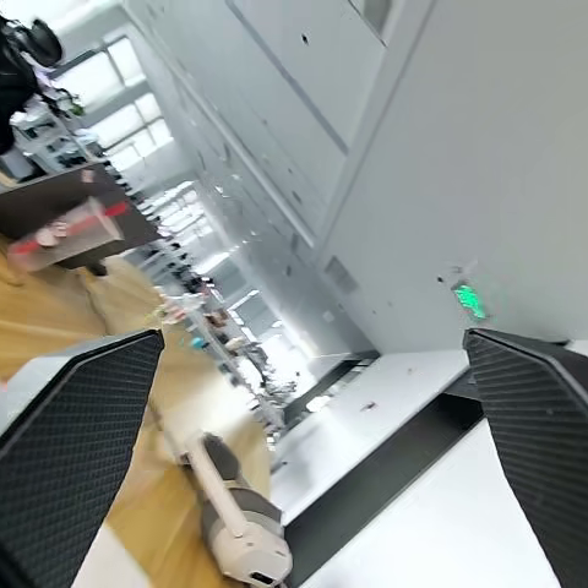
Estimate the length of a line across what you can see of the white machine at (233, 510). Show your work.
Actual size: about 10.6 cm
Opposite edges: (202, 518), (269, 503)
Size in the image = sqrt((269 - 202)^2 + (518 - 503)^2) = 69 px
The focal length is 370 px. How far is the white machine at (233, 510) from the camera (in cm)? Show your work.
Distance = focal length * actual size / size in the image = 370 * 10.6 / 69 = 56.8 cm
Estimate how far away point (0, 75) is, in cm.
133.9
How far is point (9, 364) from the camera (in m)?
0.442
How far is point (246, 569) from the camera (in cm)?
53.7
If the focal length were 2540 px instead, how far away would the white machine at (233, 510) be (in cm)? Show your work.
Distance = focal length * actual size / size in the image = 2540 * 10.6 / 69 = 390.2 cm
